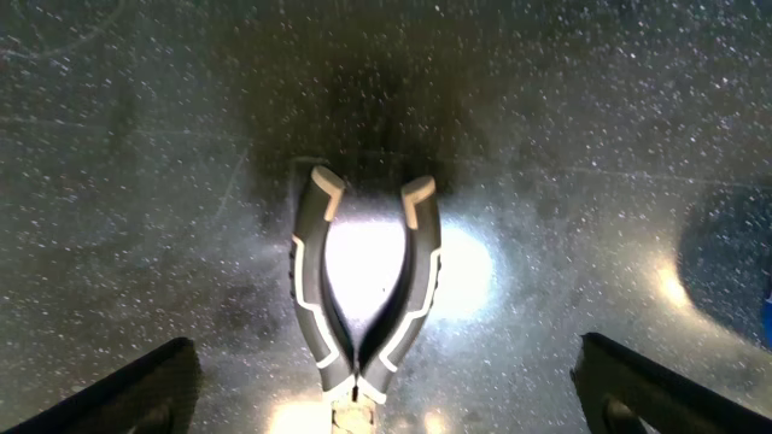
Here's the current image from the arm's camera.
(1) The pliers near x=310, y=280 sideways from the fingers: how far?
Solution: 3 cm to the left or so.
(2) Moving forward 10 cm along where it's aimed, does the hand stay short of the pliers near x=310, y=280? (Y/N)
Solution: N
